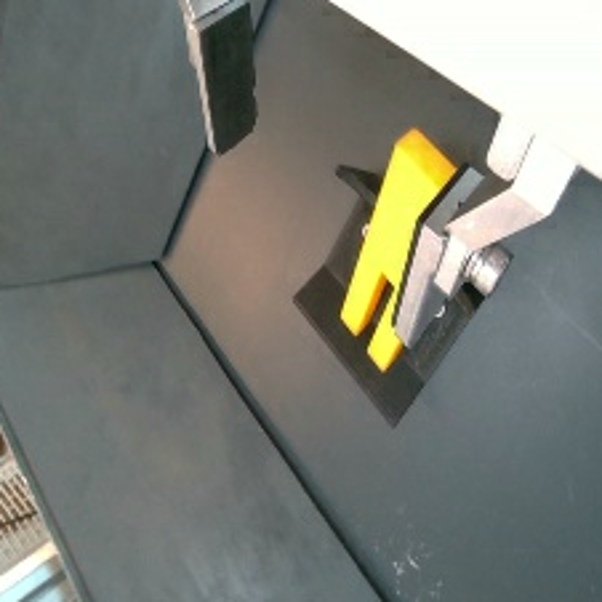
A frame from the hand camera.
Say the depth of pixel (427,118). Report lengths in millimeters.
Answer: 335
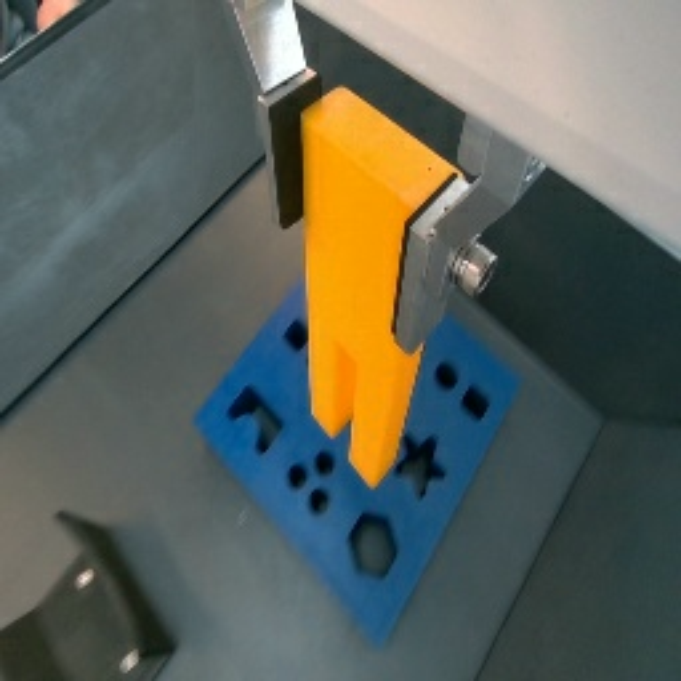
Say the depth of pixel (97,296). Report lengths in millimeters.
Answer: 492
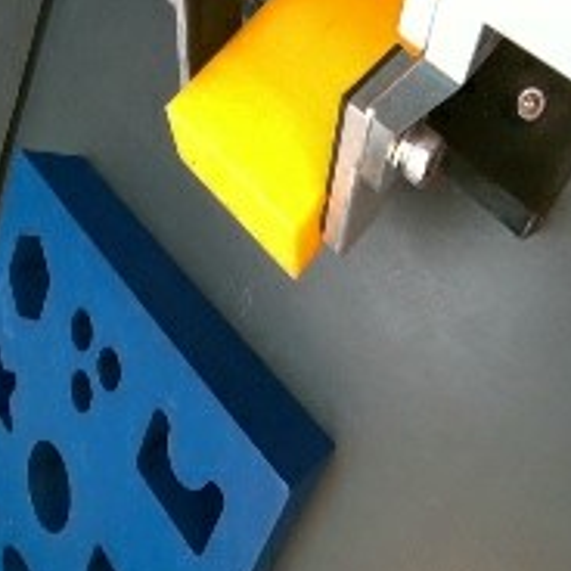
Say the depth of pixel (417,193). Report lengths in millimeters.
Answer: 226
